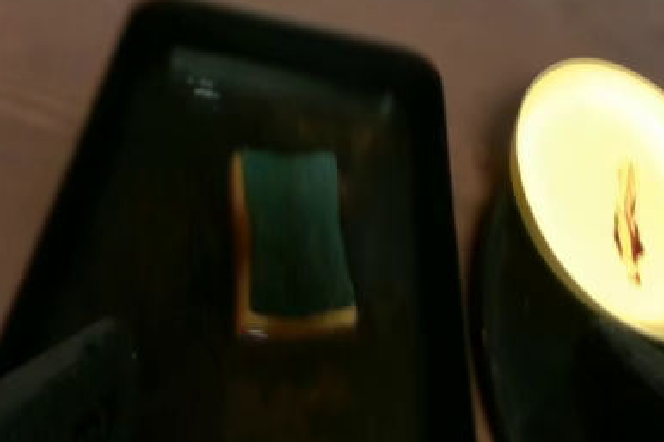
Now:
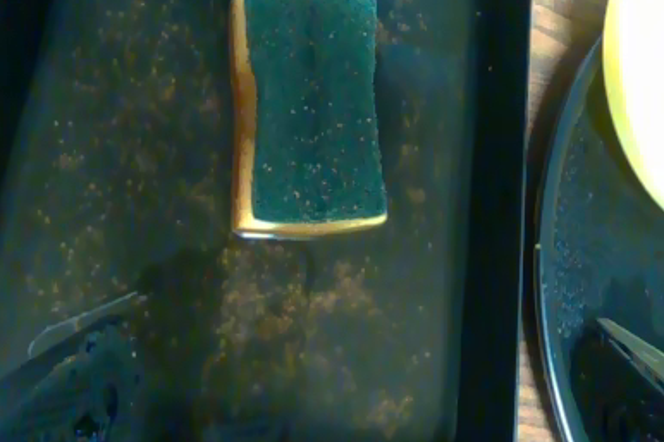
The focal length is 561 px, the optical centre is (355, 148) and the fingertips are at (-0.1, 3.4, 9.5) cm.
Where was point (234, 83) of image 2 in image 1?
[233, 222]
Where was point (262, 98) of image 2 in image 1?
[255, 227]
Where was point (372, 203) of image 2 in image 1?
[342, 299]
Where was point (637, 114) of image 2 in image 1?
[546, 229]
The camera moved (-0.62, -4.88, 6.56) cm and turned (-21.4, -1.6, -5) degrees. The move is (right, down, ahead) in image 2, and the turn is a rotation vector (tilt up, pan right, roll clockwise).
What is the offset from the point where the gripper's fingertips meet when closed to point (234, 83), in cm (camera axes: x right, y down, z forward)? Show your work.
Match in image 1: (233, 222)
Lens distortion: small
With the camera's turn undone = (233, 222) rotated by (21.4, 1.6, 5) degrees = (250, -1)
Disparity in y = -1 - 83 = -84 px
Pixels from centre = -1 - 148 = -149 px
Depth = (focal length * move down - pixels from centre * move ahead) / disparity = (561 * (-4.88) - (-149) * 6.56) / (-84) = (-2737.68 - (-977.44)) / (-84) = -1760.24 / (-84) = 21.0 cm
Right of the camera = (x - centre x) * depth / focal length = (234 - 355) * 21.0 / 561 = -4.5 cm
Down from the camera = (y - centre y) * depth / focal length = (83 - 148) * 21.0 / 561 = -2.4 cm
Offset = (right, down, depth) - fingertips = (-4.5, -2.4, 21.0) - (-0.1, 3.4, 9.5) = (-4.4, -5.8, 11.5) cm
Would closing now pinch that exact spot? no
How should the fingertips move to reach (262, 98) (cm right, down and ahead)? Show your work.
Match in image 1: (255, 227)
Lens distortion: small
With the camera's turn undone = (255, 227) rotated by (21.4, 1.6, 5) degrees = (272, 6)
Disparity in y = 6 - 98 = -92 px
Pixels from centre = 6 - 148 = -142 px
Depth = (focal length * move down - pixels from centre * move ahead) / disparity = (561 * (-4.88) - (-142) * 6.56) / (-92) = (-2737.68 - (-931.52)) / (-92) = -1806.16 / (-92) = 19.6 cm
Right of the camera = (x - centre x) * depth / focal length = (262 - 355) * 19.6 / 561 = -3.2 cm
Down from the camera = (y - centre y) * depth / focal length = (98 - 148) * 19.6 / 561 = -1.7 cm
Offset = (right, down, depth) - fingertips = (-3.2, -1.7, 19.6) - (-0.1, 3.4, 9.5) = (-3.1, -5.1, 10.1) cm
Would closing now pinch that exact spot? no
